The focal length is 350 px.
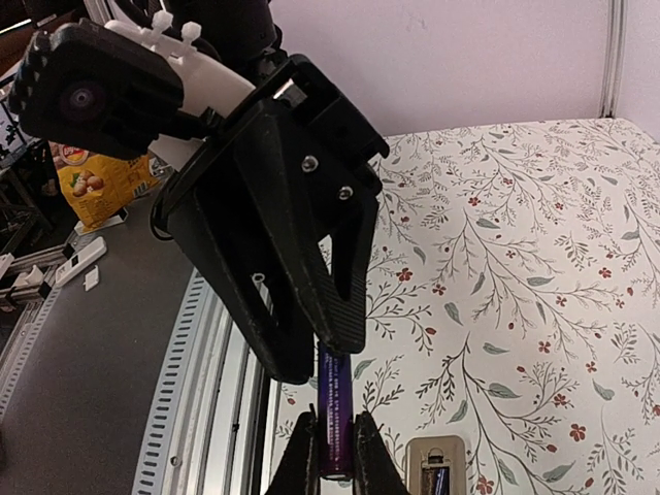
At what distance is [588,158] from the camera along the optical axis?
0.481 m

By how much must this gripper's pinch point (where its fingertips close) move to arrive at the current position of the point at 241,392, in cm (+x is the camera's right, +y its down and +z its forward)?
(-9.4, 10.0, 24.3)

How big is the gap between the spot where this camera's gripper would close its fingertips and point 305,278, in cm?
4.4

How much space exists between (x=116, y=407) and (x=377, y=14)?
2.392 ft

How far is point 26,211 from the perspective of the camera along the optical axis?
8.010ft

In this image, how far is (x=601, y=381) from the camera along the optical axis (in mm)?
248

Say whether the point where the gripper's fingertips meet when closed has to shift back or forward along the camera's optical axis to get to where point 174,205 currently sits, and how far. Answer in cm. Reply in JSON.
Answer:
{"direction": "forward", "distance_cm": 3.6}

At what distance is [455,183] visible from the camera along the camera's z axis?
505 mm

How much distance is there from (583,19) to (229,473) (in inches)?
36.82

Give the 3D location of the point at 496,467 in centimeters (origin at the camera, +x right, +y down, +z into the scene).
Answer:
(13.6, 18.4, 22.9)

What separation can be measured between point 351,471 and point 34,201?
3.713m

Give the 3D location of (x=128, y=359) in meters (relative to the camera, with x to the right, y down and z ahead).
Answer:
(-0.266, 0.150, 0.393)

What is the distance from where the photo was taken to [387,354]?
0.335m

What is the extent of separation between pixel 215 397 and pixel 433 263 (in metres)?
0.290

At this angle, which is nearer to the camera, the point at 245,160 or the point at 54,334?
the point at 245,160

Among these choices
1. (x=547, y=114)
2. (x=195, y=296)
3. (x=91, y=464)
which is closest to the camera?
(x=91, y=464)

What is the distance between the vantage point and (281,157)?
0.348ft

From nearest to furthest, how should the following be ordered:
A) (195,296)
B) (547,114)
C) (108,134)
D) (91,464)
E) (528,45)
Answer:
(108,134), (91,464), (195,296), (528,45), (547,114)

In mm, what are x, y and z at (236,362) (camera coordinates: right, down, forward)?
(-104, 129, 364)

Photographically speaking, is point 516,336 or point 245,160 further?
point 516,336

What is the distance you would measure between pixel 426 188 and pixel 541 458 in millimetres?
394

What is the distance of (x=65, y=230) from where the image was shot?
2.436 meters

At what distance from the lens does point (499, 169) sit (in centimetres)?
50.7

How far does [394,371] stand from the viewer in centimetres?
31.9

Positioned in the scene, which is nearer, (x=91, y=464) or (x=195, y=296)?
(x=91, y=464)

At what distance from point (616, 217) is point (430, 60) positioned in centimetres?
43.2

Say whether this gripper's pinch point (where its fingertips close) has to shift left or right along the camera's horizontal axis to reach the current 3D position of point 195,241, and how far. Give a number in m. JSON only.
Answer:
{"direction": "left", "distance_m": 0.050}
